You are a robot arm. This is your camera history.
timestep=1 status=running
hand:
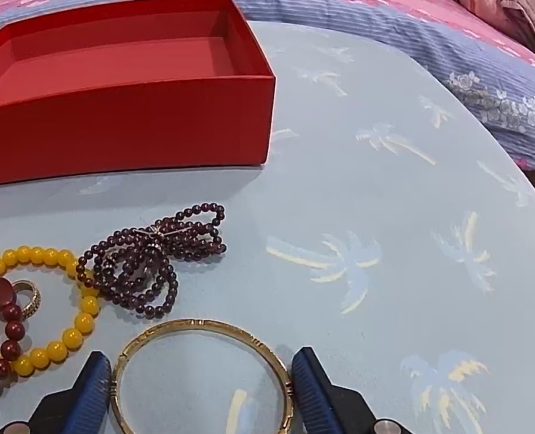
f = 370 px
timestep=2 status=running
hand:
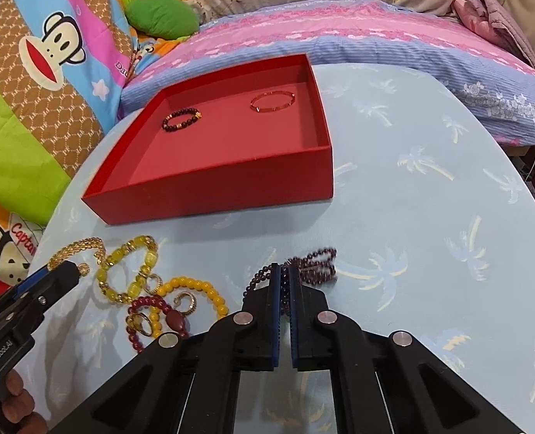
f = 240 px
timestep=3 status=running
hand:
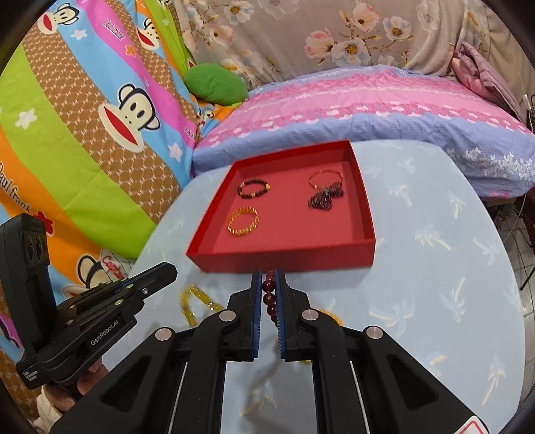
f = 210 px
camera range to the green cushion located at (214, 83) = 31.3 in
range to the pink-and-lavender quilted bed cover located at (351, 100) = 21.0 in
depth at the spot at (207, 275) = 11.7 in
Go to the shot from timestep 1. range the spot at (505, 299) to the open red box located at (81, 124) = 8.7 in
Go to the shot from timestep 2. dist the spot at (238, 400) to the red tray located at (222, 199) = 5.6 in
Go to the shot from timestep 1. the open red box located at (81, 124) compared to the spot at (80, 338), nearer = the spot at (80, 338)
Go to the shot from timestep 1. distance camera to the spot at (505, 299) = 6.0 in
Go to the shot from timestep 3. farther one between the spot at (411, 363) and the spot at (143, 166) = the spot at (143, 166)
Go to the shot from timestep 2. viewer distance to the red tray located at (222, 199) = 7.2 in
